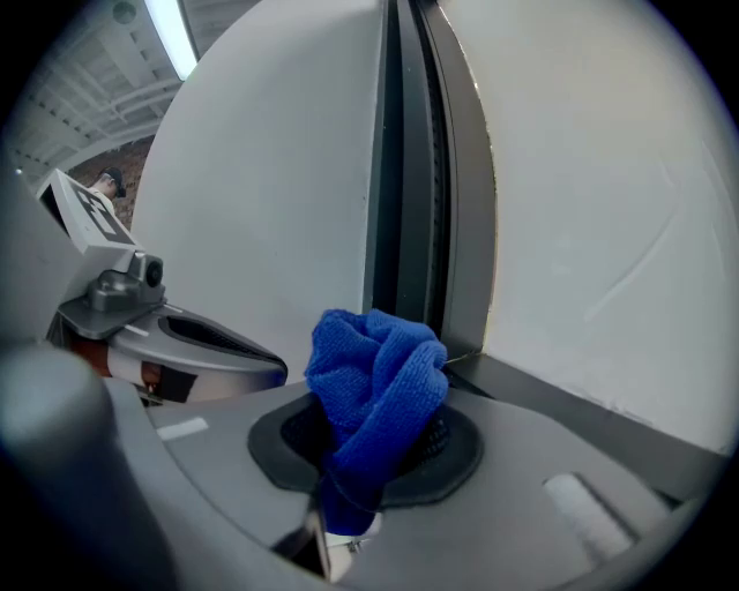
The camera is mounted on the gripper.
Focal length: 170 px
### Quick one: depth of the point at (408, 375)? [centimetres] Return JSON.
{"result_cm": 6.4}

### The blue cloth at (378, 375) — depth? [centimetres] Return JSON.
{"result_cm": 7.2}

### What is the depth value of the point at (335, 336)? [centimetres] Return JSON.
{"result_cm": 7.6}

